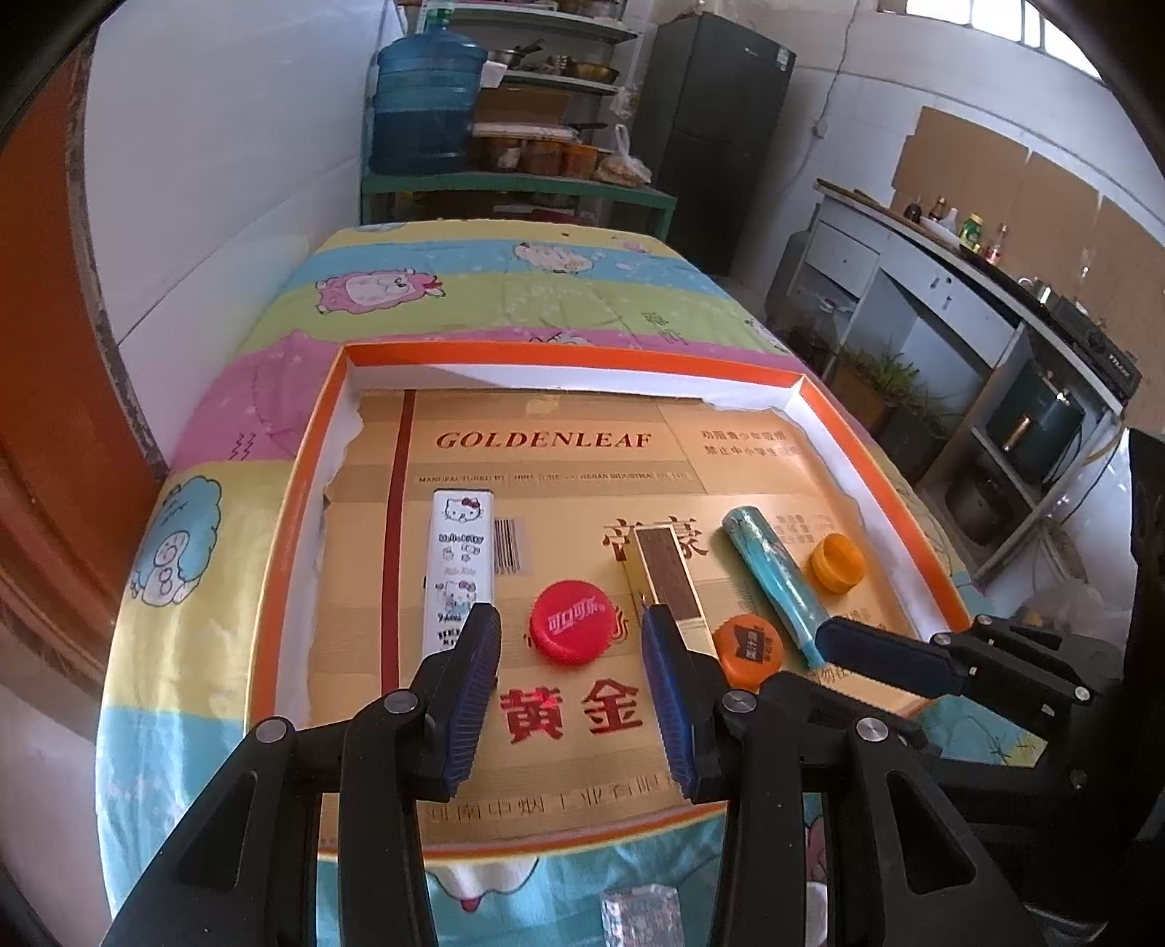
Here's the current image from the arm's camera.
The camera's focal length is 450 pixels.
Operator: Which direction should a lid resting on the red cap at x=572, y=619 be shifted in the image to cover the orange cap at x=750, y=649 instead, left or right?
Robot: right
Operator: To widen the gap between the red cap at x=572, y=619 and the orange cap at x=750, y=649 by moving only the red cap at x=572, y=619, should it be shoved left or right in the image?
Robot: left
